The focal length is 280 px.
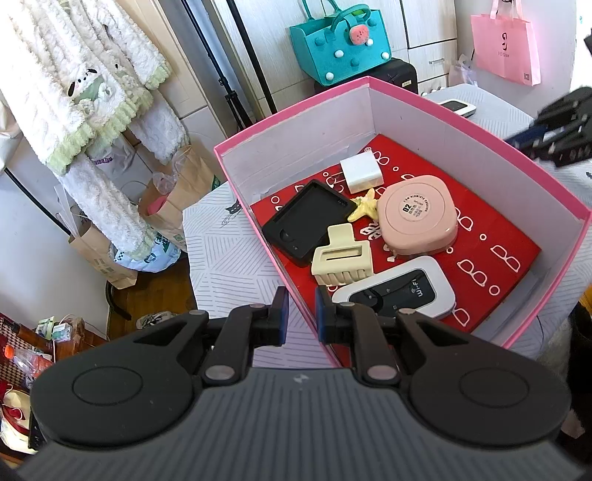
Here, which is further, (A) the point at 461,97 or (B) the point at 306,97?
(B) the point at 306,97

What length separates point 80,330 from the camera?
53.4 cm

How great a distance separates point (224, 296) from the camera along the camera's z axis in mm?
290

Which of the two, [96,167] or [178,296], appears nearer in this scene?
[96,167]

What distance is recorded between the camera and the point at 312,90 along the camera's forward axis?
100.8 centimetres

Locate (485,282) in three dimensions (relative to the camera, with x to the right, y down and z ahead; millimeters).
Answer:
(161, 47, 196)

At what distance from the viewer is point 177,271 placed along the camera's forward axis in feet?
4.017

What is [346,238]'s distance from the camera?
258mm

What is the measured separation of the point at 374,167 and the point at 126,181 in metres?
1.195

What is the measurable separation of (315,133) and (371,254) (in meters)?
0.160

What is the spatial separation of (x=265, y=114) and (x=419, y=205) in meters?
0.924

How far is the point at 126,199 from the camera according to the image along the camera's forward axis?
2.124 ft

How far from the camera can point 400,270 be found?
0.749 ft

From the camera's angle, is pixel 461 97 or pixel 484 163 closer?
pixel 484 163

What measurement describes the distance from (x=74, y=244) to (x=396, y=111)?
1210 mm

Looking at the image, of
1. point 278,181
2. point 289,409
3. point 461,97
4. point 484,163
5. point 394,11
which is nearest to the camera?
point 289,409

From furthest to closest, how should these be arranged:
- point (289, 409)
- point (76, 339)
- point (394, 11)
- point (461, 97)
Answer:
point (394, 11) > point (76, 339) > point (461, 97) > point (289, 409)

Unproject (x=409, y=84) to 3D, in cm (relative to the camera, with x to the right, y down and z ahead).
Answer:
(41.3, -53.9, 86.8)

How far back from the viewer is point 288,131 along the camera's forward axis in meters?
0.306

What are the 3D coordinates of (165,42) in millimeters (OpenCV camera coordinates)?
(-494, -690, 759)

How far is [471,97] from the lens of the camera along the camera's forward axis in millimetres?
411

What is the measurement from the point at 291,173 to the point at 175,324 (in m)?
0.285

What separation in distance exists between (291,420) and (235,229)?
1.036 feet
